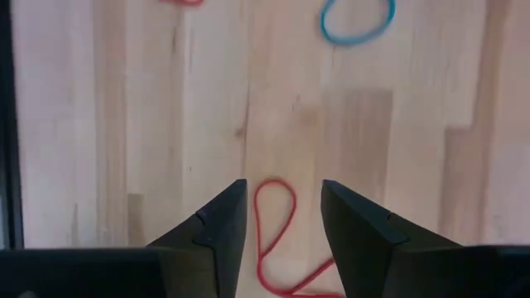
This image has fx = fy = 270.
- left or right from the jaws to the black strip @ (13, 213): Left
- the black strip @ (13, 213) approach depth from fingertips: 0.090 m
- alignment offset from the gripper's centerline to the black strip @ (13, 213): Left by 0.215 m; down by 0.073 m
